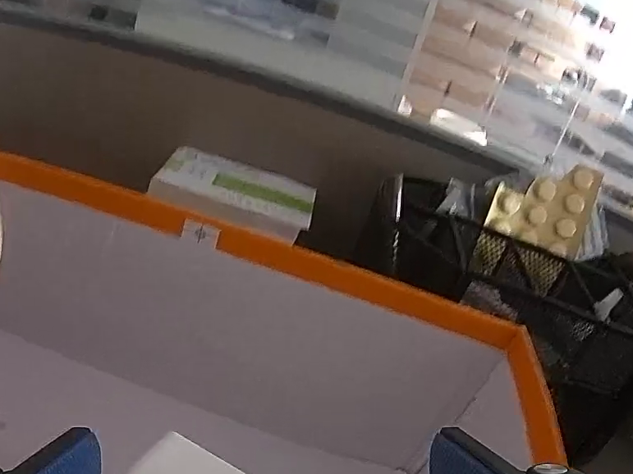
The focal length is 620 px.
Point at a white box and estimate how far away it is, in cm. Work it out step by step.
Position in the image: (231, 191)
Opposite edges: (161, 169), (310, 217)
Apparent size = sqrt((310 - 161)^2 + (217 - 169)^2) = 157 px
True size: about 9.1 cm
Distance = focal length * true size / apparent size = 620 * 9.1 / 157 = 35.9 cm
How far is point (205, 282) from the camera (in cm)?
25.4
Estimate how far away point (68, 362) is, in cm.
29.1
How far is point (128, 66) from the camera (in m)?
0.355
